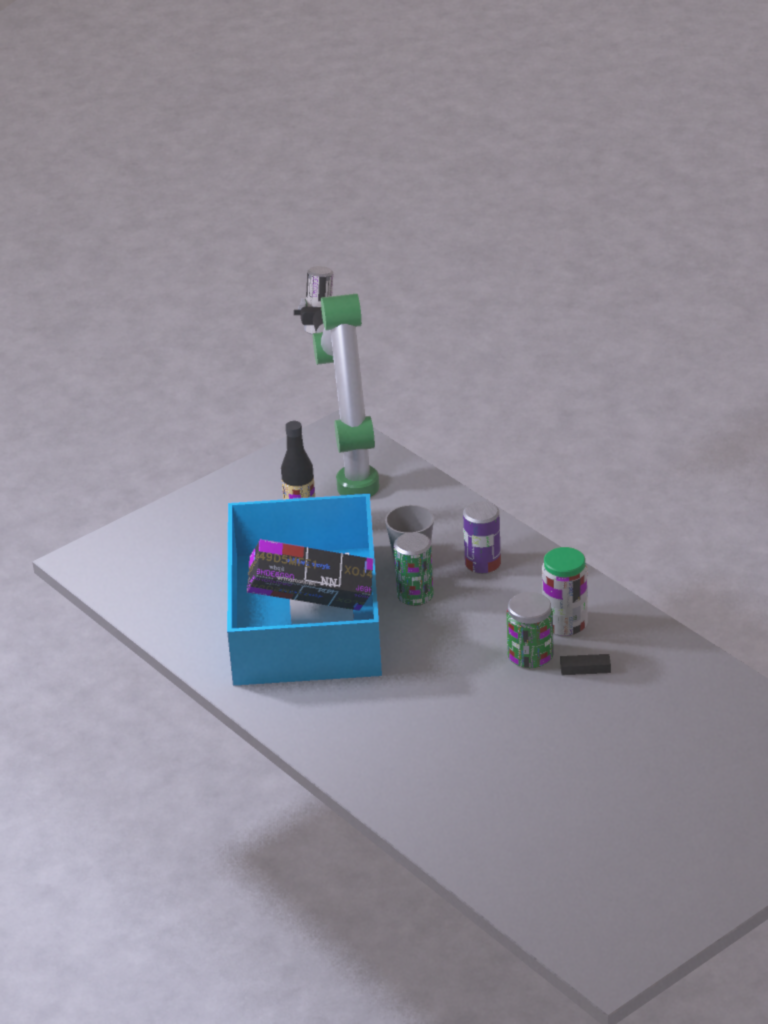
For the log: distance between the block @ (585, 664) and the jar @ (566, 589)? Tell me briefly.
The direct distance between the block @ (585, 664) and the jar @ (566, 589) works out to 0.14m.

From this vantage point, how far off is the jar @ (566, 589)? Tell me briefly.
The estimated depth of the jar @ (566, 589) from the camera is 4.59m.

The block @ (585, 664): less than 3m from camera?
no

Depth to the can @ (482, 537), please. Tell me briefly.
Relative to the camera, the can @ (482, 537) sits at a depth of 4.76m.

